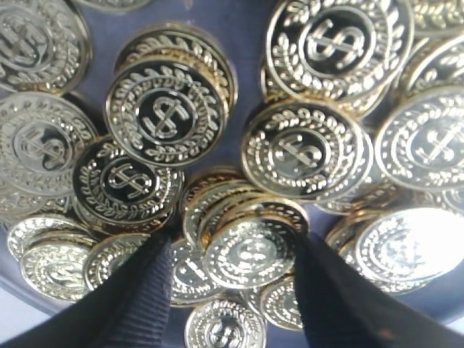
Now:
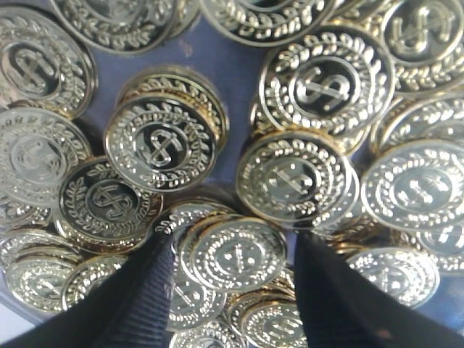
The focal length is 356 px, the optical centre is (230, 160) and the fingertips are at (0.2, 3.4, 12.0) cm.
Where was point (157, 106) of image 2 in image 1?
[156, 71]
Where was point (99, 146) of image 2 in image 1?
[100, 122]
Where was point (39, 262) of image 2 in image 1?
[53, 248]
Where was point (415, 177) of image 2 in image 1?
[432, 130]
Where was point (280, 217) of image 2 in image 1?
[289, 193]
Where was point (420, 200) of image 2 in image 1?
[441, 155]
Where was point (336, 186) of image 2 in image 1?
[346, 156]
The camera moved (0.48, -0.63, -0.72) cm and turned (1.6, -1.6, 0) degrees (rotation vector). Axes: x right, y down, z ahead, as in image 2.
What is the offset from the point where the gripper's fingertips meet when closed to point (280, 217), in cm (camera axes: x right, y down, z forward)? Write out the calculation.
Same point in image 1: (289, 193)
Lens distortion: small
With the camera's turn undone = (289, 193) rotated by (-1.6, 1.6, 0) degrees = (299, 203)
Shift in x = 299 - 280 = 19 px
Pixels from centre = 299 - 230 = 69 px
Depth = (focal length * move right - pixels from centre * move ahead) / shift = (356 * 0.48 - 69 * (-0.72)) / 19 = (170.88 - (-49.68)) / 19 = 220.56 / 19 = 11.6 cm
Right of the camera = (x - centre x) * depth / focal length = (280 - 230) * 11.6 / 356 = 1.6 cm
Down from the camera = (y - centre y) * depth / focal length = (217 - 160) * 11.6 / 356 = 1.9 cm
From the fingertips = (right, down, depth) - fingertips = (1.6, 1.9, 11.6) - (0.2, 3.4, 12.0) = (1.4, -1.5, -0.4) cm
Between the fingers? maybe
